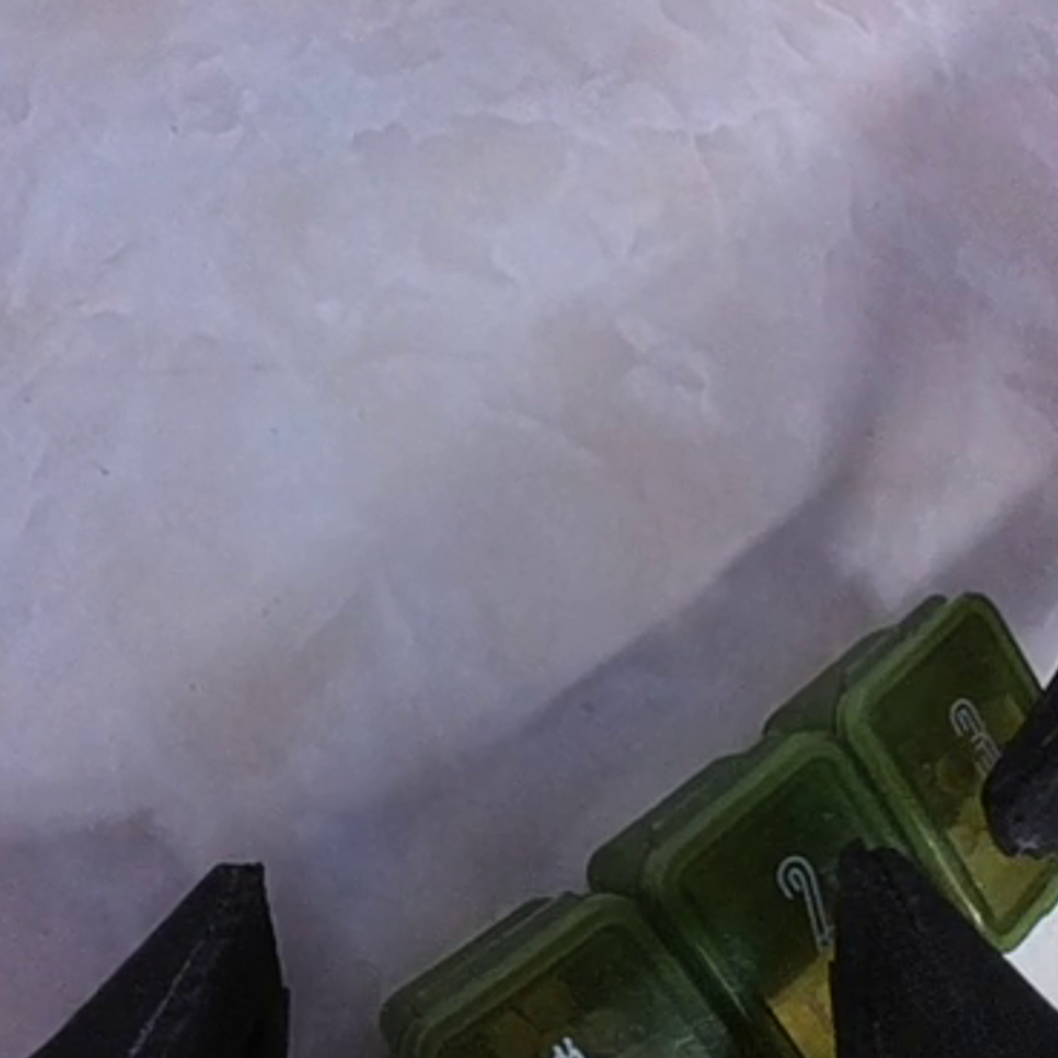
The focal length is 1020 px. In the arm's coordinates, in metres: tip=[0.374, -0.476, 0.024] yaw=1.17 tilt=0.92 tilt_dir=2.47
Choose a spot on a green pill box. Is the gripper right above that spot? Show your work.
Green pill box: at (731, 863)
Spot straight below the gripper: (553, 909)
Error right in the image ~ 0.016 m
Error up in the image ~ 0.003 m
Image right, in the arm's axes = (cos(yaw), sin(yaw)) = (cos(1.17), sin(1.17)) = (0.390, 0.921)
Image up, in the arm's axes = (-sin(yaw), cos(yaw)) = (-0.921, 0.390)
Move = error right * image right + error up * image up = 0.016 * (0.390, 0.921) + 0.003 * (-0.921, 0.390) = (0.003, 0.016) m
Goal = tip + move = (0.374, -0.476) + (0.003, 0.016) = (0.377, -0.460) m
Distance to move = sqrt(0.003**2 + 0.016**2) = 0.016 m
Lined up (within 0.02 m)? 0.016 < 0.02, so yes
